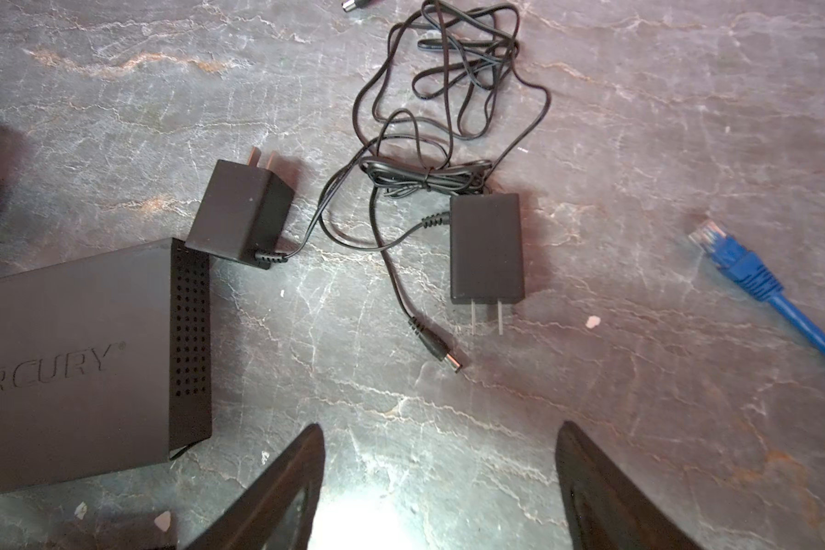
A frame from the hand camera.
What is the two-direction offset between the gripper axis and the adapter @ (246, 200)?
0.099 meters to the left; 0.042 meters up
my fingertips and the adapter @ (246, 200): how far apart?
0.148 meters
